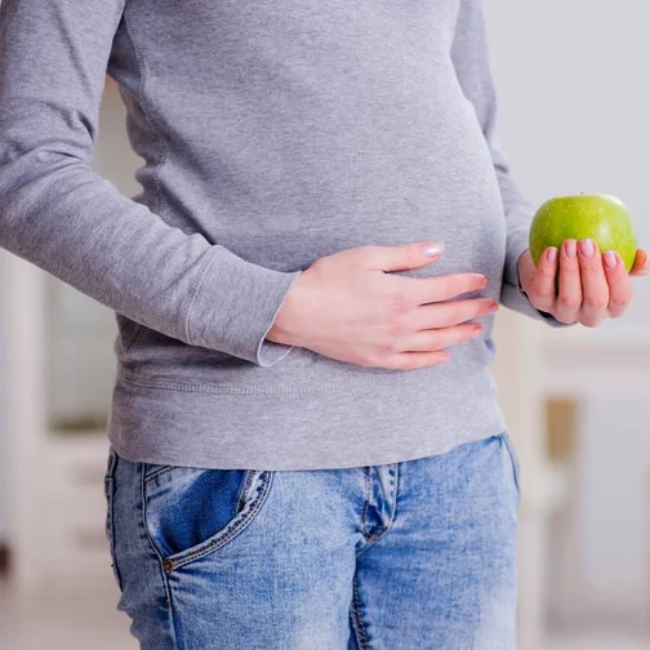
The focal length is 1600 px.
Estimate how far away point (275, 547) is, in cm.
108.5
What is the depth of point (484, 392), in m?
1.209
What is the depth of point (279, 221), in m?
1.127
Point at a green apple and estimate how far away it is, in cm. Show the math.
Location: (584, 226)
Edge pixels: (533, 222), (635, 230)
Apparent span = √((635 − 533)² + (230 − 222)²) = 102 px
Physical span ≈ 7.9 cm
Distance = focal length × physical span / apparent span = 1600 × 7.9 / 102 = 123.9 cm
